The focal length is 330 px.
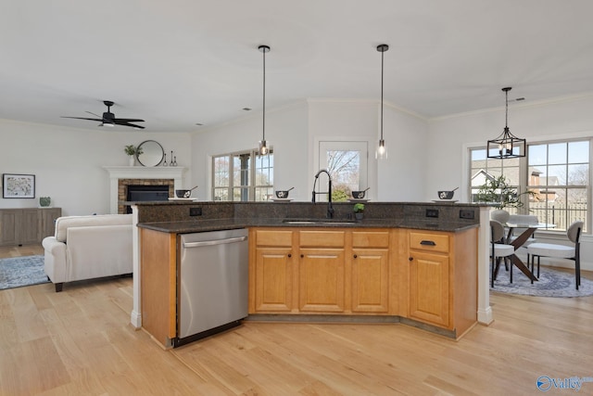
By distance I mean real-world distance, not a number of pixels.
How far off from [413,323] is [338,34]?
2.80 meters

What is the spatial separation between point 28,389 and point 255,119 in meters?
5.39

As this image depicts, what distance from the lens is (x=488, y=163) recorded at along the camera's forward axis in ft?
20.1

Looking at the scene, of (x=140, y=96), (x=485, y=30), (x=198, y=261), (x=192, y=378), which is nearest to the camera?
(x=192, y=378)

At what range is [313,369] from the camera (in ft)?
7.23

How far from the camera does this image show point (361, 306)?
2932 mm

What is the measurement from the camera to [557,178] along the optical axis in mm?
5457

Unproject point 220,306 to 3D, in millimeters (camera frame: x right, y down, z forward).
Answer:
(-633, 898, 2693)

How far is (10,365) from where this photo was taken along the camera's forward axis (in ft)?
7.32

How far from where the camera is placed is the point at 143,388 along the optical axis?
78.2 inches

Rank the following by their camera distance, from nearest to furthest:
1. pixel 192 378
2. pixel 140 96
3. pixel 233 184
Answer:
pixel 192 378, pixel 140 96, pixel 233 184

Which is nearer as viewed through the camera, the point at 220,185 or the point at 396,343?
the point at 396,343

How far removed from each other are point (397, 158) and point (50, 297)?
5423 millimetres

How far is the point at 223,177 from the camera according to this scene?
758 cm

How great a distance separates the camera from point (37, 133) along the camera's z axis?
7289 millimetres

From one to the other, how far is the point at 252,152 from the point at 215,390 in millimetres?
5304

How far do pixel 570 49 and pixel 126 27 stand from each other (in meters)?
4.54

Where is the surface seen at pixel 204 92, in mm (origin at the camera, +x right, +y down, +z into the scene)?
(-1444, -1654, 5090)

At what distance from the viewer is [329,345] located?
8.36 ft

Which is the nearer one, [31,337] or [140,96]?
[31,337]

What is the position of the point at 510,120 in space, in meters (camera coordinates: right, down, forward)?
(3.79, -1.38, 5.75)

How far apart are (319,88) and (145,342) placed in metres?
3.88
